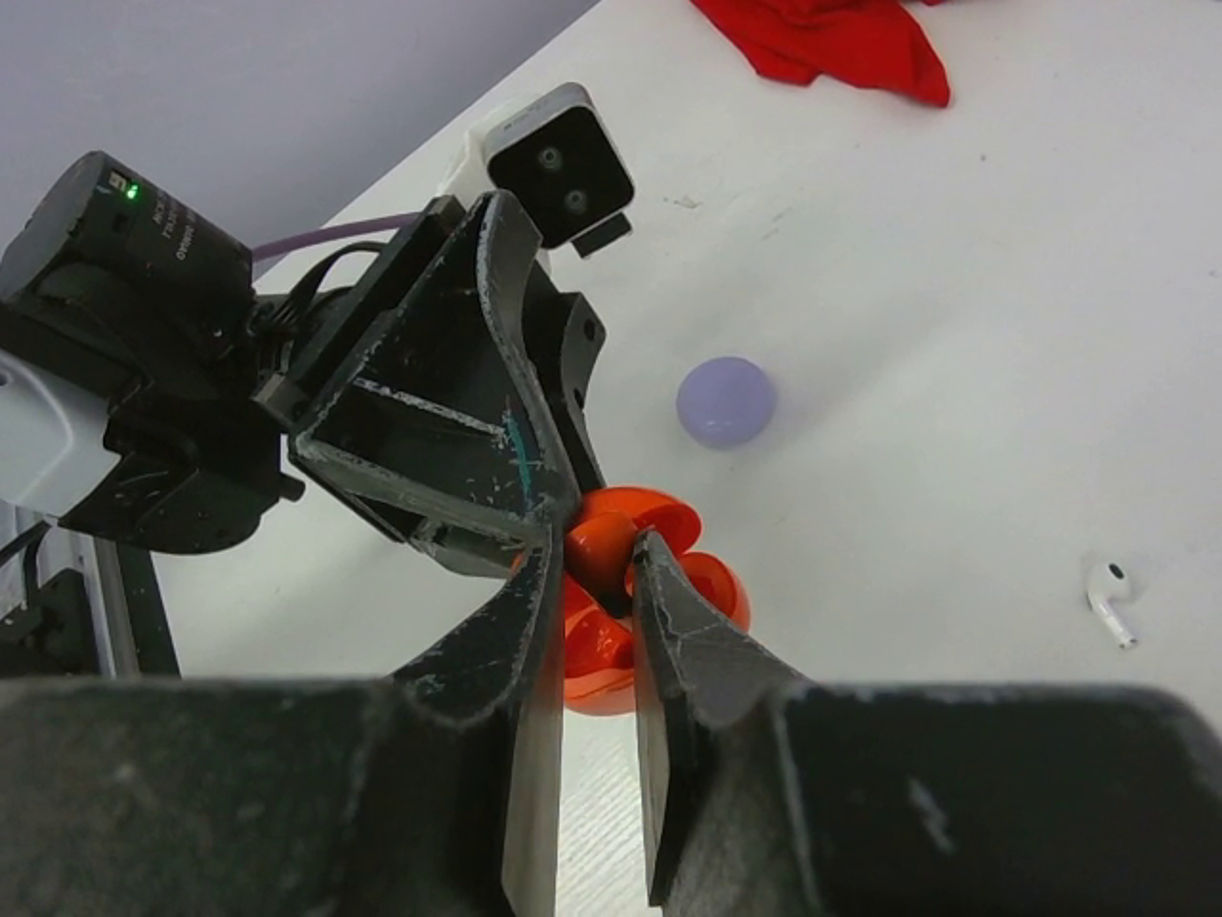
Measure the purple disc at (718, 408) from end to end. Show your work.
Actual span ≈ 4.9 cm
Endpoints: (691, 436), (759, 368)
Apparent span = √((759 - 691)² + (436 - 368)²) = 96 px
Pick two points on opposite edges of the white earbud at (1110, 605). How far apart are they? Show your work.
Actual span ≈ 2.8 cm
Endpoints: (1106, 562), (1113, 636)
Apparent span = √((1113 - 1106)² + (636 - 562)²) = 74 px
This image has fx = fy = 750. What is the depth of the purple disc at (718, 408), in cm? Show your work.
Depth = focal length · actual span / apparent span = 750 · 4.9 / 96 = 38.3 cm
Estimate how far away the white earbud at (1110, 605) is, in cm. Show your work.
Depth = focal length · actual span / apparent span = 750 · 2.8 / 74 = 28.4 cm
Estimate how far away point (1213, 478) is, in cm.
29.4
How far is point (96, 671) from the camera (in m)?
0.466
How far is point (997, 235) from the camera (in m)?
0.383
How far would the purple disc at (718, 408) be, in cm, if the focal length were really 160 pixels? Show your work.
Depth = focal length · actual span / apparent span = 160 · 4.9 / 96 = 8.2 cm
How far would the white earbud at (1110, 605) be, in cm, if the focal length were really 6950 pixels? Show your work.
Depth = focal length · actual span / apparent span = 6950 · 2.8 / 74 = 263.0 cm
